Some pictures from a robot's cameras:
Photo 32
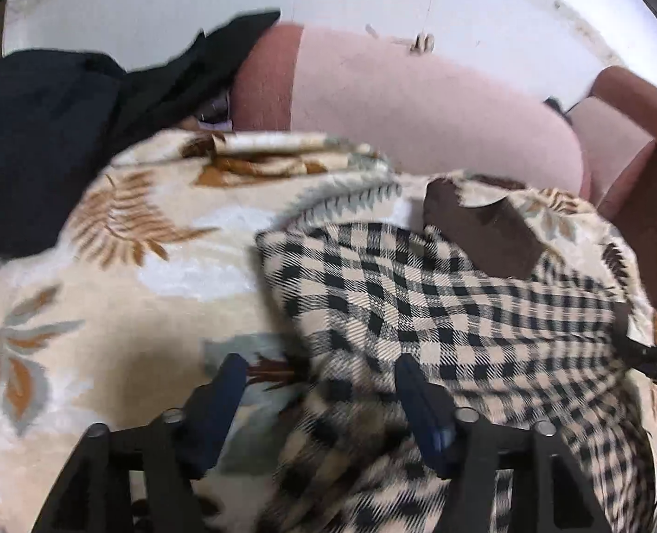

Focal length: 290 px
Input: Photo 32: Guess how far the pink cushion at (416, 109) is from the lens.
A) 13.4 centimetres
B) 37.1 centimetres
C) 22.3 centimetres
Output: B
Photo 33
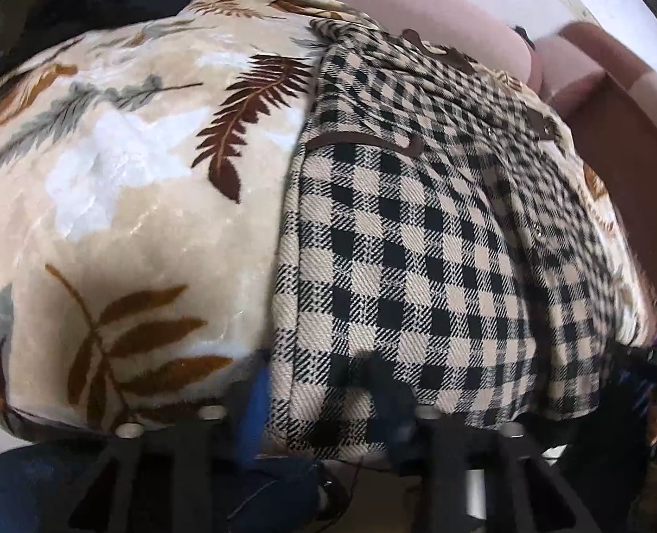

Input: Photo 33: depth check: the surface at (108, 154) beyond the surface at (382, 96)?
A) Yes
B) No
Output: B
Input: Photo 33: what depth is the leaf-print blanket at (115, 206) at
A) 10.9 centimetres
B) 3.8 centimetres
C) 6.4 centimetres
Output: A
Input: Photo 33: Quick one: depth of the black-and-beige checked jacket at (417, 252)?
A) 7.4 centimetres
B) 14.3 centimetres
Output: B
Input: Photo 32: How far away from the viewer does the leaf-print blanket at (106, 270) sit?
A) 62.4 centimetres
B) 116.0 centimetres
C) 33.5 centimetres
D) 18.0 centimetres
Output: D
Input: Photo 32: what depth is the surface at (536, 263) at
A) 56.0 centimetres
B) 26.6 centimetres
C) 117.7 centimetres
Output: B
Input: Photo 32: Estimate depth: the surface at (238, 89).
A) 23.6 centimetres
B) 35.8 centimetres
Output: B
